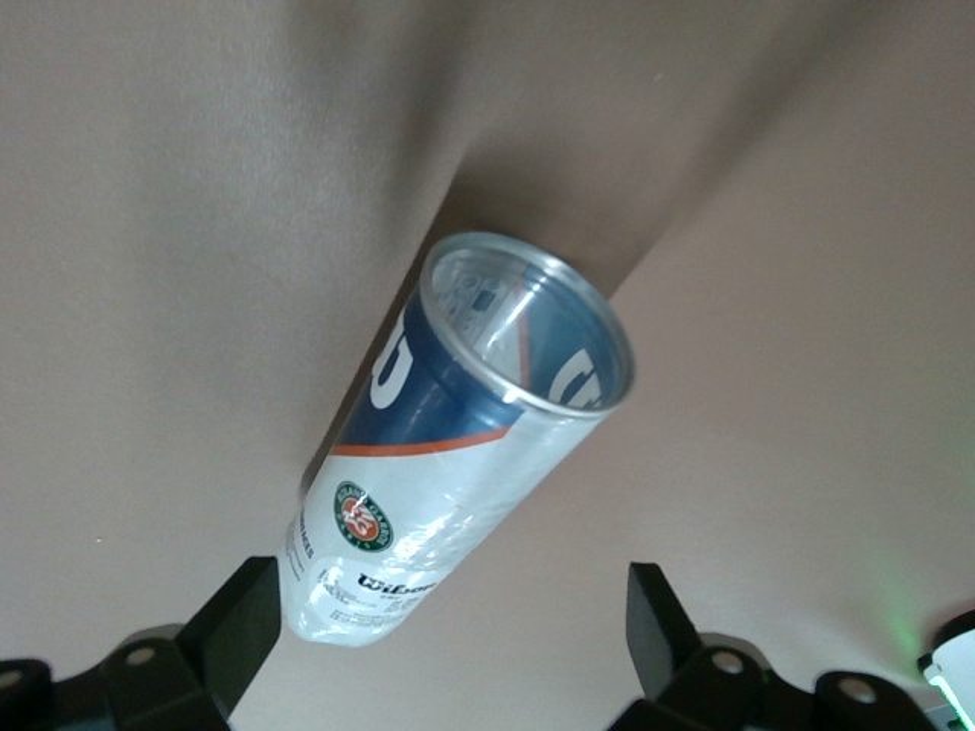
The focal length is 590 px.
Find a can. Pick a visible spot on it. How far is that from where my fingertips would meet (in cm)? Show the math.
Where the fingertips would meet: at (454, 595), depth ~ 16.4 cm
Can: at (415, 456), depth ~ 18.5 cm
Ahead = object depth - fingertip depth = 18.5 - 16.4 = 2.1 cm
Right of the fingertips ~ -1.4 cm
Down from the fingertips ~ -3.6 cm
Straight-line distance = sqrt(ahead**2 + right**2 + down**2) = sqrt(2.1**2 + (-1.4)**2 + (-3.6)**2) = 4.4 cm
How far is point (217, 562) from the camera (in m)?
0.362
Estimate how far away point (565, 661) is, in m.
0.515
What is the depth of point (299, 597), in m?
0.262
